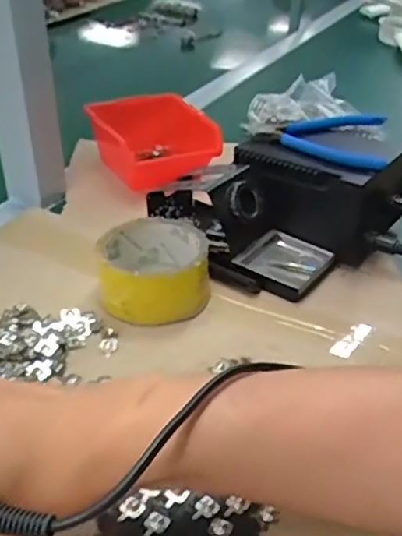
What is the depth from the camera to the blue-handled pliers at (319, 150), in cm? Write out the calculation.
Opposite edges: (257, 132), (387, 165)
True size across the line of sight ≈ 13.1 cm
Size in pixels = √((387 - 257)² + (165 - 132)²) = 134 px
Focal length ≈ 620 px
Depth = focal length · true size / size in pixels = 620 · 13.1 / 134 = 60.6 cm
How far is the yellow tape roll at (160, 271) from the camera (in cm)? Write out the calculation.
Opposite edges: (98, 272), (208, 273)
True size across the line of sight ≈ 8.9 cm
Size in pixels = √((208 - 98)² + (273 - 272)²) = 110 px
Depth = focal length · true size / size in pixels = 620 · 8.9 / 110 = 50.2 cm
